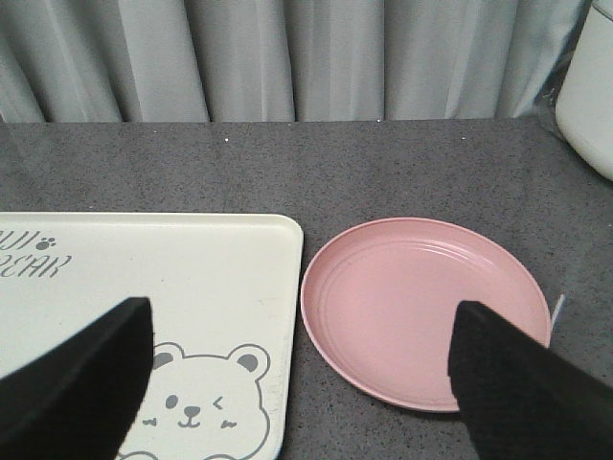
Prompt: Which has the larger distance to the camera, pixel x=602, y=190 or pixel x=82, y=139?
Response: pixel x=82, y=139

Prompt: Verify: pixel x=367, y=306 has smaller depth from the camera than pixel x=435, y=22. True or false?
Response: true

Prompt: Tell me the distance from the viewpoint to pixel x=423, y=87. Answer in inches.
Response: 26.4 inches

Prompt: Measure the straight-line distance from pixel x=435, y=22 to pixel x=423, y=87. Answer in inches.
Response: 3.5 inches

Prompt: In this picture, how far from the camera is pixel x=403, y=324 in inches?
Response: 15.9 inches

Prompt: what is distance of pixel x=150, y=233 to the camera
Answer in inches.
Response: 19.9 inches

